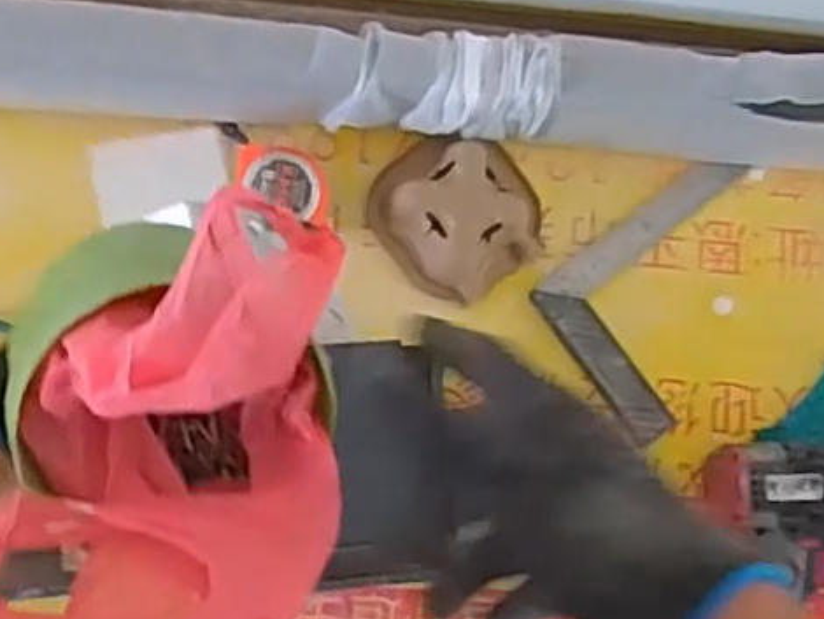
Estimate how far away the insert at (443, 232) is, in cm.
73.5
